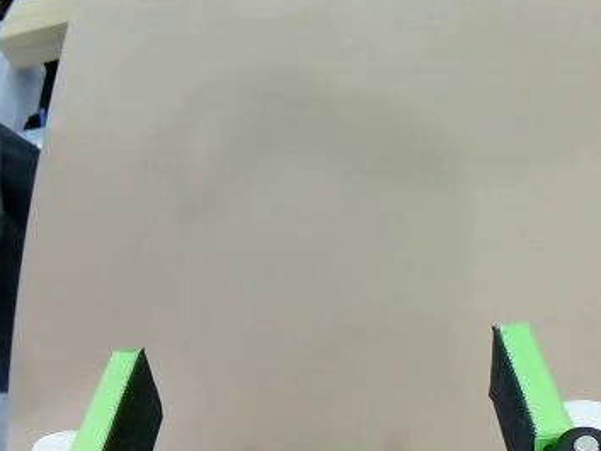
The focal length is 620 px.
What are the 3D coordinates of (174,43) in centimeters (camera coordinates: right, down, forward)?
(-12.8, -18.2, 59.8)

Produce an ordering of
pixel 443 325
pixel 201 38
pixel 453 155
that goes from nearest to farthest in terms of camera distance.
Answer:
pixel 443 325 → pixel 453 155 → pixel 201 38

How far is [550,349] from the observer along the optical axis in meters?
0.435

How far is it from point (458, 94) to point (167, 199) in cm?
27.3

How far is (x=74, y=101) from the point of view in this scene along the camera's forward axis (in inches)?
23.19

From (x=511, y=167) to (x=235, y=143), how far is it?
0.239 m

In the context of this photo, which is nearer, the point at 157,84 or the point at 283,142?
the point at 283,142

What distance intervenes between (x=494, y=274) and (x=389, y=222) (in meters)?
0.094

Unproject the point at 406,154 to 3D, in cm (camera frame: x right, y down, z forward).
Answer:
(8.9, -6.0, 51.4)

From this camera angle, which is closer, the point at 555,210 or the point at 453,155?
the point at 555,210

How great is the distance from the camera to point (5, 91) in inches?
65.43

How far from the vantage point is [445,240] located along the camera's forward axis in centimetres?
48.1

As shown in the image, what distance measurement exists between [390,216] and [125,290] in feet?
0.746

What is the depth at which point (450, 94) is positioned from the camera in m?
0.530

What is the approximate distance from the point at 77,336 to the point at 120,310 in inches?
1.74

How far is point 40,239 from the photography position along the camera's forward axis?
0.533 m

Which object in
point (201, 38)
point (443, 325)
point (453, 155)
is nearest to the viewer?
point (443, 325)

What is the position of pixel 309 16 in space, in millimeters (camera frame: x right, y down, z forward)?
(8, -206, 587)

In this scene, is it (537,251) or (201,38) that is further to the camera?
(201,38)

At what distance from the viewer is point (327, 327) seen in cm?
46.8

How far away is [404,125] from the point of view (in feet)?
1.722

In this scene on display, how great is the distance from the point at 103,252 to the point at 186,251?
3.02 inches

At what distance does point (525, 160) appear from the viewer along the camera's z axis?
49.7 cm
